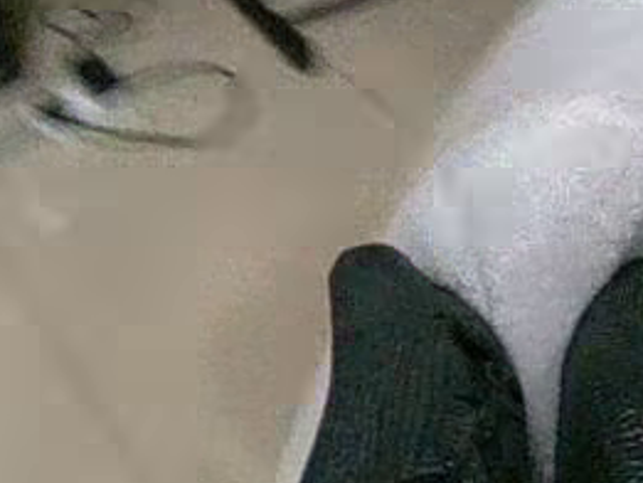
Let me know the depth of the surface at (461, 395). Reply in plain English. -> Somewhere near 2.7 inches.
Tell me how far into the scene the surface at (521, 178) sits, measured from the camera. Reply in plain English. -> Estimated at 3.2 inches.
100 inches — is the surface at (52, 109) closer than that to the camera? True or false? -> true
Along the viewing direction, how far away is the surface at (528, 163)? Reply in plain English. -> 3.3 inches or so.
How far away does the surface at (587, 338) sit from the point where this was shot? Reply in plain English. -> The depth is 2.9 inches.
